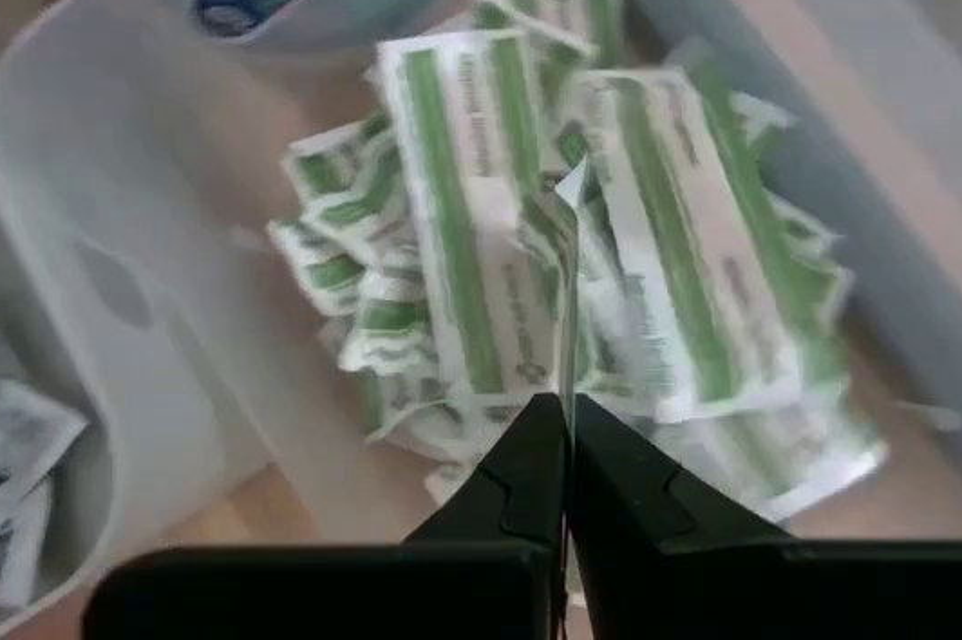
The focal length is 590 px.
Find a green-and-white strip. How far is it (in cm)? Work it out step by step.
Location: (458, 76)
Opposite edges: (451, 34), (508, 402)
Size in pixels = sqrt((508 - 451)^2 + (402 - 34)^2) = 372 px
Actual size: about 8.8 cm
Distance = focal length * actual size / size in pixels = 590 * 8.8 / 372 = 14.0 cm
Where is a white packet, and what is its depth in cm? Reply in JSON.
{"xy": [17, 443], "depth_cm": 16.9}
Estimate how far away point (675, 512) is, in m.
0.063
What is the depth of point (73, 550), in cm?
17.8
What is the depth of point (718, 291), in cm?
12.1
